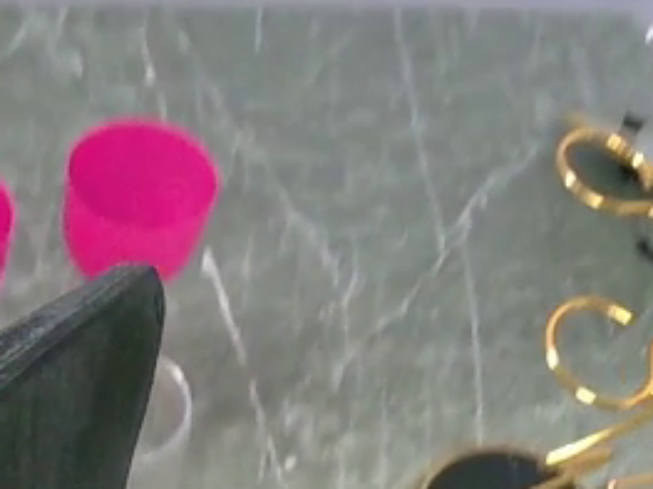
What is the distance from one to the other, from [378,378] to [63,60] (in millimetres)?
368

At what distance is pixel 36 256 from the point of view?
0.695 meters

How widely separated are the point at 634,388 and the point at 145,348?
69.9cm

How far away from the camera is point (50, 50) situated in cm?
81.4

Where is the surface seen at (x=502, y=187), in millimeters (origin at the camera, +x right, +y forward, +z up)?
(161, 876, 52)

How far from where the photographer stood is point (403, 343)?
73.8 centimetres

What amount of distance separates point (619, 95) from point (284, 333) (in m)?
0.506

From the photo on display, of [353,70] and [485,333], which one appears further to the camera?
[353,70]

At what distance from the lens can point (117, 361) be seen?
0.434 ft

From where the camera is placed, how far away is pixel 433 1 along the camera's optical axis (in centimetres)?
99.8

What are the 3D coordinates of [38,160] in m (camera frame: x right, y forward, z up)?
(-0.213, 0.746, 0.064)

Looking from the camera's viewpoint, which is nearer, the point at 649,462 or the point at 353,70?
the point at 649,462

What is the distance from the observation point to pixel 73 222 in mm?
547

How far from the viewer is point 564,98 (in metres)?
0.981

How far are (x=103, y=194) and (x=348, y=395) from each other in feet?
0.746

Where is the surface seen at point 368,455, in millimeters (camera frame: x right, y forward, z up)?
(30, 675, -143)

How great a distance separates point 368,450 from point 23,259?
0.887 feet

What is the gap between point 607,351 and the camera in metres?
0.793

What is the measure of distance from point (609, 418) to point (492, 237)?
0.592ft

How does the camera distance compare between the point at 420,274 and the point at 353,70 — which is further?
the point at 353,70

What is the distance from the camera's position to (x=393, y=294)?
0.766m
